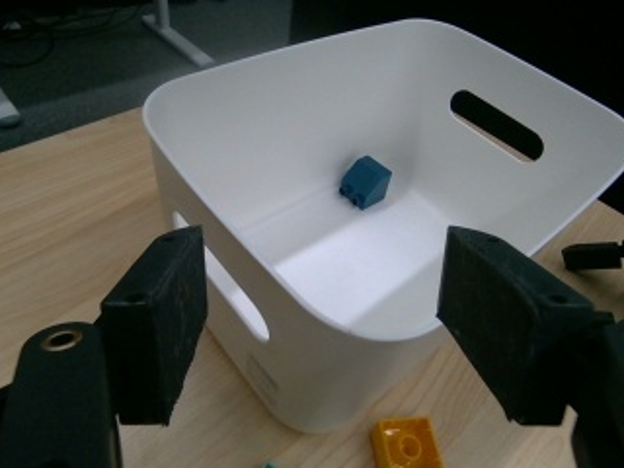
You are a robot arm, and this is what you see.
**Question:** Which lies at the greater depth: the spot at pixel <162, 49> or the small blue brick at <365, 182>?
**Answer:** The spot at pixel <162, 49>

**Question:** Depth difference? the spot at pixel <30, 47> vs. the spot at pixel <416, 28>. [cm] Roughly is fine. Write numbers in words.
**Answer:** One hundred twenty-eight centimetres

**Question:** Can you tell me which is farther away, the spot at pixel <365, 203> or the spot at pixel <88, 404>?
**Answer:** The spot at pixel <365, 203>

